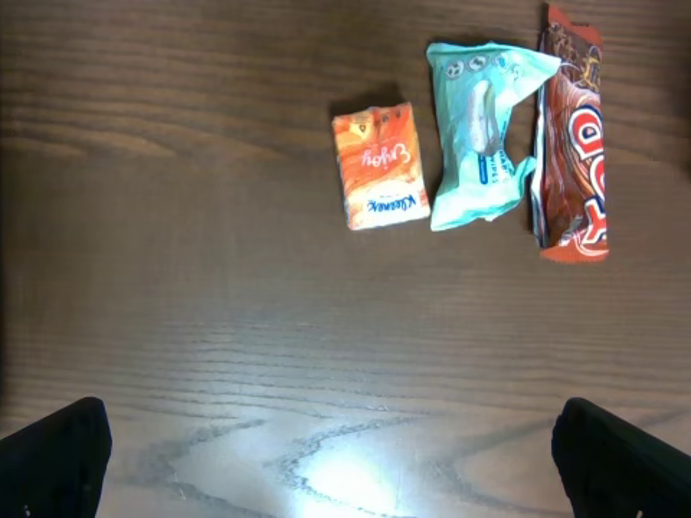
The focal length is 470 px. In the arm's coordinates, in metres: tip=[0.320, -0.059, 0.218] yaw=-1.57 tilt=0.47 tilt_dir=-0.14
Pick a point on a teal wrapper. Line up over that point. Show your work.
Teal wrapper: pixel (488, 74)
Where the gripper would land: (306, 311)
Offset right in the image: about 0.109 m
Offset up in the image: about 0.150 m
Image right, in the arm's axes = (cos(yaw), sin(yaw)) = (cos(-1.57), sin(-1.57)) = (0.001, -1.000)
Image up, in the arm's axes = (-sin(yaw), cos(yaw)) = (1.000, 0.001)
Move = offset right * image right + offset up * image up = 0.109 * (0.001, -1.000) + 0.150 * (1.000, 0.001) = (0.150, -0.109) m
Target = tip + move = (0.320, -0.059) + (0.150, -0.109) = (0.470, -0.168) m
Distance to move = sqrt(0.150^2 + (-0.109)^2) = 0.185 m
Already lined up (within 0.02 m)? 0.185 >= 0.02, so no
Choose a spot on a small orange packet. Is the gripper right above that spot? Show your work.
Small orange packet: pixel (373, 131)
Where the gripper would land: (306, 311)
Offset right in the image: about 0.041 m
Offset up in the image: about 0.117 m
Image right, in the arm's axes = (cos(yaw), sin(yaw)) = (cos(-1.57), sin(-1.57)) = (0.001, -1.000)
Image up, in the arm's axes = (-sin(yaw), cos(yaw)) = (1.000, 0.001)
Move = offset right * image right + offset up * image up = 0.041 * (0.001, -1.000) + 0.117 * (1.000, 0.001) = (0.117, -0.041) m
Target = tip + move = (0.320, -0.059) + (0.117, -0.041) = (0.437, -0.100) m
Distance to move = sqrt(0.117^2 + (-0.041)^2) = 0.124 m
Lined up (within 0.02 m)? 0.124 >= 0.02, so no
